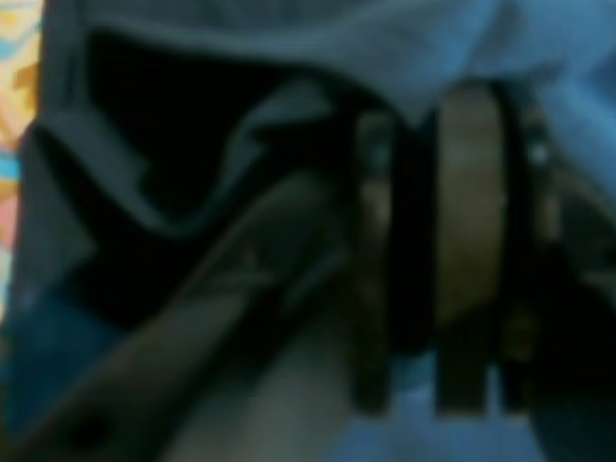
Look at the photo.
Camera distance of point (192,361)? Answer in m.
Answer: about 0.077 m
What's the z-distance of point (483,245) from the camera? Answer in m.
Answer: about 0.095 m
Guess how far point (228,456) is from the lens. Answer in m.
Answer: about 0.077 m
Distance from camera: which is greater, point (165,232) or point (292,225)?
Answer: point (165,232)
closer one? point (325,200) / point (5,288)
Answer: point (325,200)
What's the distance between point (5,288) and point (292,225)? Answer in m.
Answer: about 0.100 m
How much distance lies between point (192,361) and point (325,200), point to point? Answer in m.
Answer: about 0.032 m
